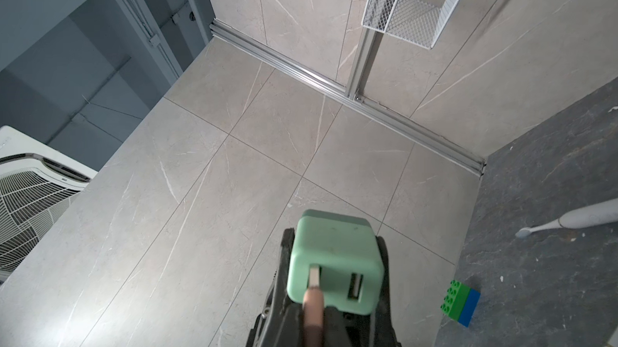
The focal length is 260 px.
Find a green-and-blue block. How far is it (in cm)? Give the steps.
Pixel: (462, 303)
Edges: (452, 319), (467, 286)
Span in pixels = sqrt((467 - 452)^2 + (319 - 286)^2) = 36 px
Real span ≈ 6.4 cm
Distance = focal length * real span / span in pixels = 260 * 6.4 / 36 = 46.2 cm
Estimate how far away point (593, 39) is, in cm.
41.3
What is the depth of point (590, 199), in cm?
36.5
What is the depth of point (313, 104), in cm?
82.0
